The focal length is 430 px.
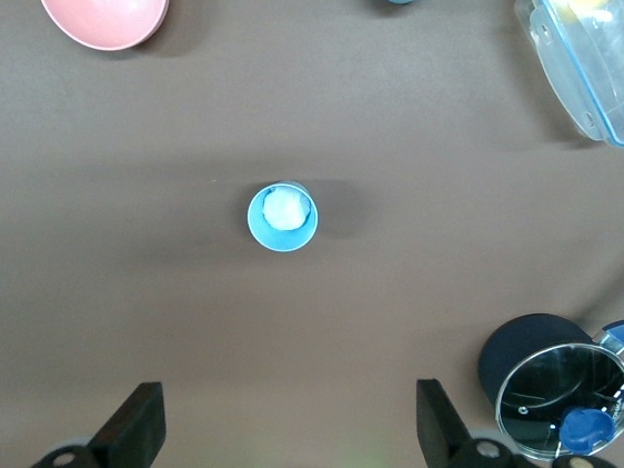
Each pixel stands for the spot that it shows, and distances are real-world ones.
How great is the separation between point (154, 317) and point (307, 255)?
23.6 centimetres

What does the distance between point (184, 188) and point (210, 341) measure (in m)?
0.222

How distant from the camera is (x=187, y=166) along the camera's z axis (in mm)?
546

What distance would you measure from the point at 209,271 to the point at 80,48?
31.4 cm

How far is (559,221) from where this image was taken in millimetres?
545

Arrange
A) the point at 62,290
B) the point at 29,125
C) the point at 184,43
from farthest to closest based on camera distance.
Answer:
the point at 62,290 > the point at 29,125 > the point at 184,43

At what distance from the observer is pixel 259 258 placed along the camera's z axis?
22.78 inches

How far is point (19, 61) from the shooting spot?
1.700 feet

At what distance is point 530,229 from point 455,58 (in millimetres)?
237

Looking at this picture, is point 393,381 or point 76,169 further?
point 393,381

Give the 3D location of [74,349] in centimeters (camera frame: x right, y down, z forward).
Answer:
(-34.6, 16.9, 63.1)

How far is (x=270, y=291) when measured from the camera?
59.2 cm

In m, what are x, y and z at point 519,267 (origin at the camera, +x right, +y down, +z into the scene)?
(0.276, 0.044, 0.566)

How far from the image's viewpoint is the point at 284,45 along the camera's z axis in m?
0.500

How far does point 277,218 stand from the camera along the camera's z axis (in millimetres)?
557

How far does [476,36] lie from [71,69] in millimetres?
483

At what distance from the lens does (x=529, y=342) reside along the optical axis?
53.5 cm

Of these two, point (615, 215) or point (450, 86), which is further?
point (615, 215)

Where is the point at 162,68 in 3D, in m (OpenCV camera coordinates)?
(-0.179, -0.198, 0.514)

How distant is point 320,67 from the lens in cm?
50.5

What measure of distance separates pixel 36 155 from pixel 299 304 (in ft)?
1.283

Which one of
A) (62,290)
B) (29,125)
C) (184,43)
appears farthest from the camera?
(62,290)

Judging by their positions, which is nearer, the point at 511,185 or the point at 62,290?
the point at 511,185
